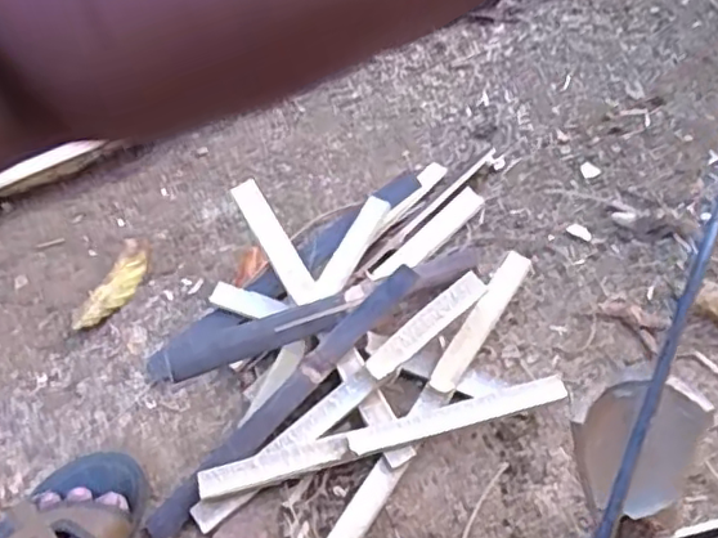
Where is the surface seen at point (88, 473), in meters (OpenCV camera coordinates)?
(-0.236, 0.178, 0.670)

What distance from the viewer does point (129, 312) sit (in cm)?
77.9

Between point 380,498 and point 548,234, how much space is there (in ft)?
1.065

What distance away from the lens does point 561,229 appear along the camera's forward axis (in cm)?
77.4

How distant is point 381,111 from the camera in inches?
35.73

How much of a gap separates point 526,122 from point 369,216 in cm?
25.5

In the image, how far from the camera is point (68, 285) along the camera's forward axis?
814mm

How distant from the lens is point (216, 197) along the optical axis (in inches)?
33.80

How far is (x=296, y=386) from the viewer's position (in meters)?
0.676

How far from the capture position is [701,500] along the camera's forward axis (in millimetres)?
607

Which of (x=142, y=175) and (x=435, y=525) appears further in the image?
(x=142, y=175)

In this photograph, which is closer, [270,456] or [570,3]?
[270,456]

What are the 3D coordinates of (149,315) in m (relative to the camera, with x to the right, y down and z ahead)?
(-0.214, 0.048, 0.776)

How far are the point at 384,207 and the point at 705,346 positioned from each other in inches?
13.41

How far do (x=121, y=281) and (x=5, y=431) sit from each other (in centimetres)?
17.6

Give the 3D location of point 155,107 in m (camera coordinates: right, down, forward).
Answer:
(-0.070, -0.056, 0.257)

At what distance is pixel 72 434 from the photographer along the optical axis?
0.710 metres

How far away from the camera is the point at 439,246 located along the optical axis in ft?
2.521

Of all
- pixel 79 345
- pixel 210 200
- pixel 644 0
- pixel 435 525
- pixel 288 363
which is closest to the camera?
pixel 435 525

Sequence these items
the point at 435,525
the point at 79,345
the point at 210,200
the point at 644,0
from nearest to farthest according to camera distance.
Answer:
1. the point at 435,525
2. the point at 79,345
3. the point at 210,200
4. the point at 644,0

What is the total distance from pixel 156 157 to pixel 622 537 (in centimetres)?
65.7

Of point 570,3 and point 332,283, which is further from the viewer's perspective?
point 570,3

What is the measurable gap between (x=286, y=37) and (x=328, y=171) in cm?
62.4
